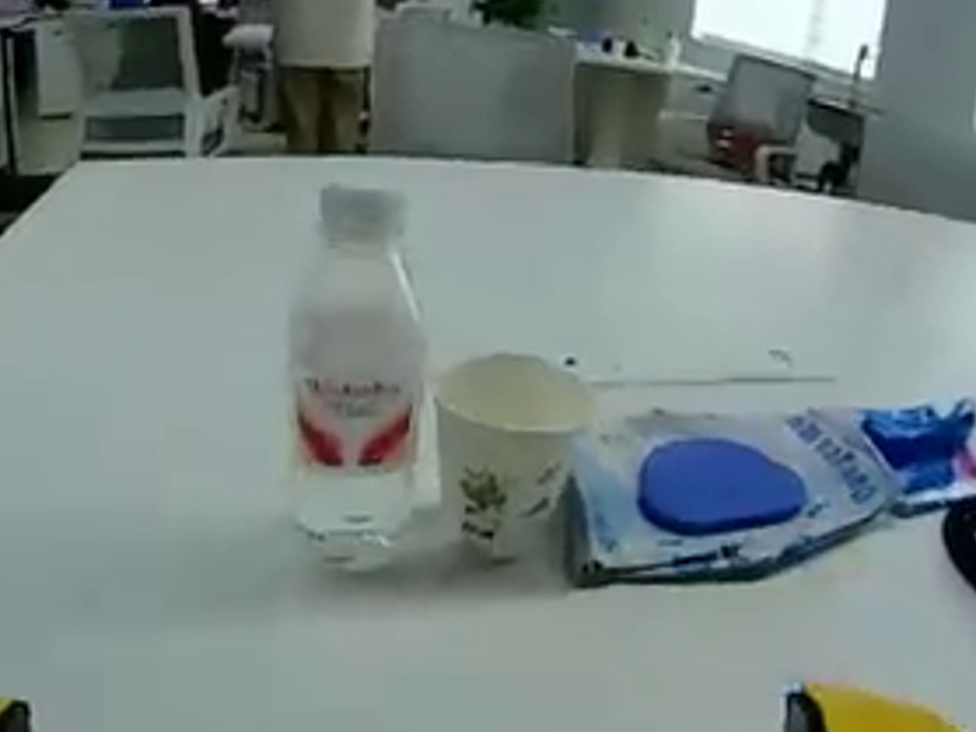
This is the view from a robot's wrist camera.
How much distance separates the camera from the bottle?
Approximately 0.272 metres

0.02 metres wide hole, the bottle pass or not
No

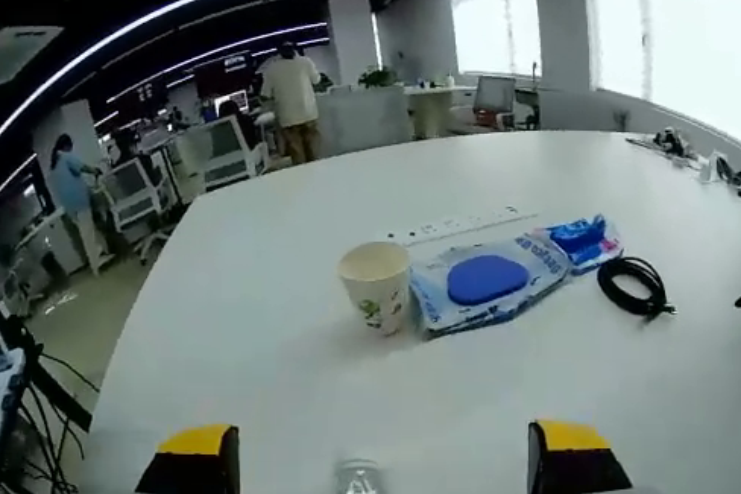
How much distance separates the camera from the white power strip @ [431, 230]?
Approximately 0.502 metres

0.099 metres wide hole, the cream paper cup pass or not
Yes

